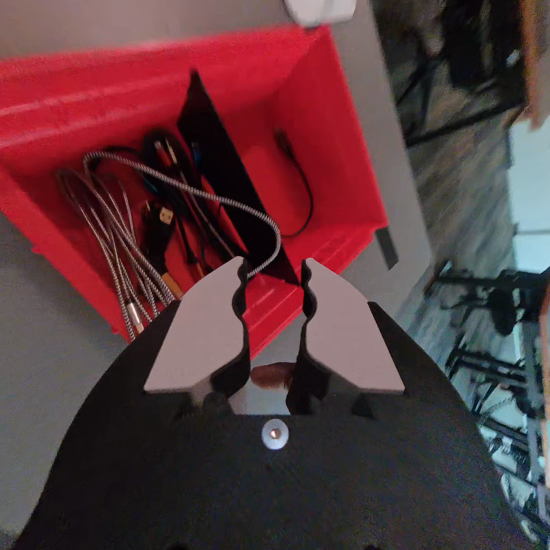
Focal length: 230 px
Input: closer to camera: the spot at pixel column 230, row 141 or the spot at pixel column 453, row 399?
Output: The spot at pixel column 453, row 399.
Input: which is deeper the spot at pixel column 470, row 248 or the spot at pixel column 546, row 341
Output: The spot at pixel column 470, row 248.
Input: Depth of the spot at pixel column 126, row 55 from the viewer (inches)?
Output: Approx. 5.1 inches.
